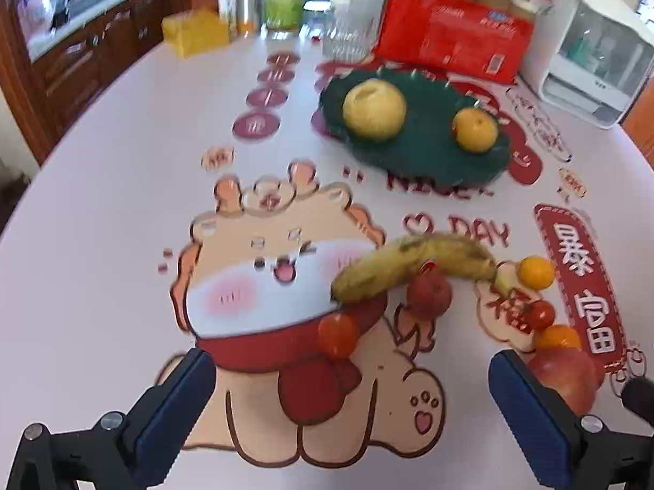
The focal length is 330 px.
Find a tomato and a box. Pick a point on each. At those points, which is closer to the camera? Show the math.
Tomato: pixel (336, 330), depth ≈ 20.9 cm
Box: pixel (457, 15), depth ≈ 39.8 cm
Depths: 20.9 < 39.8
Closer to the camera: tomato
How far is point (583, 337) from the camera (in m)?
0.252
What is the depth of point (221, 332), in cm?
21.9
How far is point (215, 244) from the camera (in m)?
0.256
